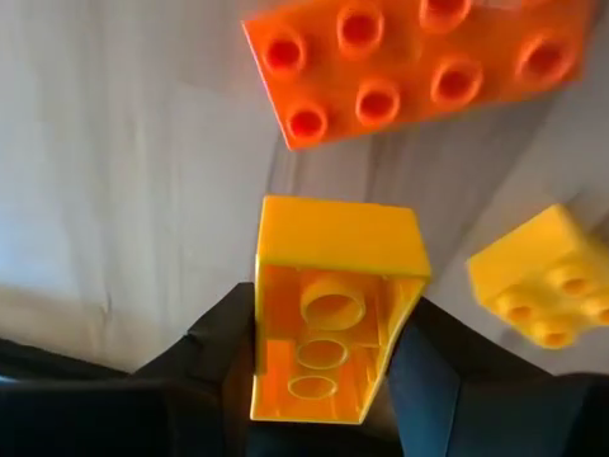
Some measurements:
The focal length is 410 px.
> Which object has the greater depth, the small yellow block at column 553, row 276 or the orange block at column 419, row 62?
The small yellow block.
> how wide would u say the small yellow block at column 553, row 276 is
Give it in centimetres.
3.4 centimetres.
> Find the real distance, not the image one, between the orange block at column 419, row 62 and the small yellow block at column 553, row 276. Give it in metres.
0.070 metres.
